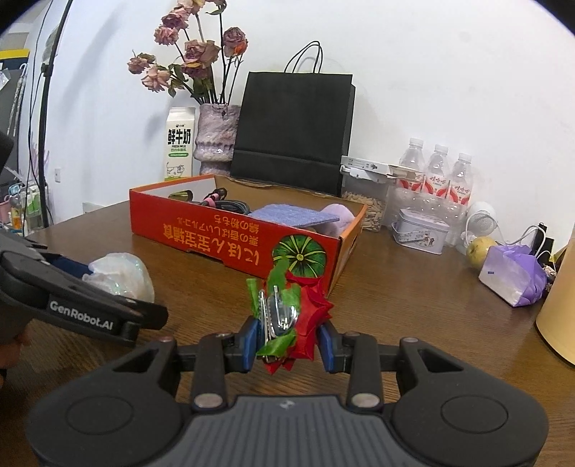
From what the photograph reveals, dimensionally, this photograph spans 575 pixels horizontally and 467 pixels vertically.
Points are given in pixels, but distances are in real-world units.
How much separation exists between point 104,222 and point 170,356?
1.532 feet

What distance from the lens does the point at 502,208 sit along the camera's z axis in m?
0.503

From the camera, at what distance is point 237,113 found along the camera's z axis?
568 mm

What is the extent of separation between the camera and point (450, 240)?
0.546 meters

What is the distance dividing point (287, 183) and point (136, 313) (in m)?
0.499

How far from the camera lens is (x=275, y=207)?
1.215 feet

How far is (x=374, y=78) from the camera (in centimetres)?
51.4

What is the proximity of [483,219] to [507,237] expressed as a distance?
0.138 metres

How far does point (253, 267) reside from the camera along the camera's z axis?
0.305 meters

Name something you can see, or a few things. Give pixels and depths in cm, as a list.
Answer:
- red box [230,237]: 30.1 cm
- red flower clip [291,316]: 13.0 cm

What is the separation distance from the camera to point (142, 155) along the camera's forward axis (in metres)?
0.824

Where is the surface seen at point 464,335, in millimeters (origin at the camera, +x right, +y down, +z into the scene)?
(199, 87, 246)

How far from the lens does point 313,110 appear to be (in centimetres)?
49.2

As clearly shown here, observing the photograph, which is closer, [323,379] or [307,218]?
[323,379]

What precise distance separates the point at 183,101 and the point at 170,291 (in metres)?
0.729

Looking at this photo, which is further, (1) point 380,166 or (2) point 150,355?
(1) point 380,166

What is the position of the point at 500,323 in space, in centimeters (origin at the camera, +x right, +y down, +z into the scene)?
(28.9, 8.7, 27.2)
